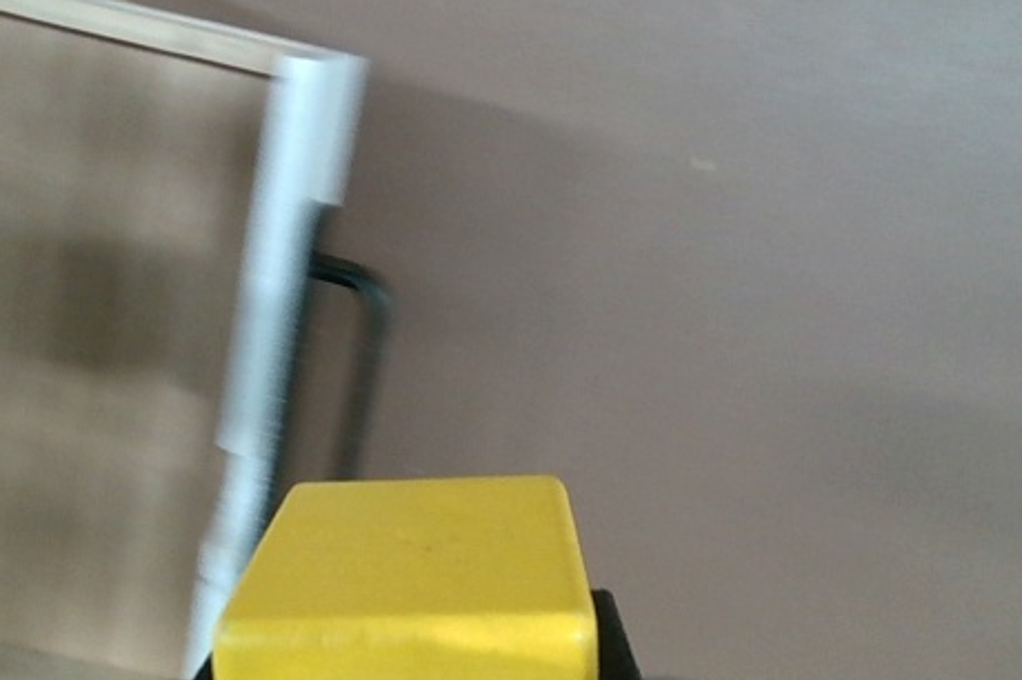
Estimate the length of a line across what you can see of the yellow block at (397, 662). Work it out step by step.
Physical size ≈ 5.0 cm
Edge pixels: (214, 662), (596, 662)
Size in the image = 596 - 214 = 382 px
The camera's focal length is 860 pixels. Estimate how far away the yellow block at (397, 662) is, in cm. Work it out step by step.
Depth = focal length · physical size / size in the image = 860 · 5.0 / 382 = 11.3 cm
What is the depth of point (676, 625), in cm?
52.7
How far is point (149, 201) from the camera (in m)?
0.333
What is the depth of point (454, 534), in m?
0.133
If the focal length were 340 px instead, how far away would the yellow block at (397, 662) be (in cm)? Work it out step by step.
Depth = focal length · physical size / size in the image = 340 · 5.0 / 382 = 4.5 cm
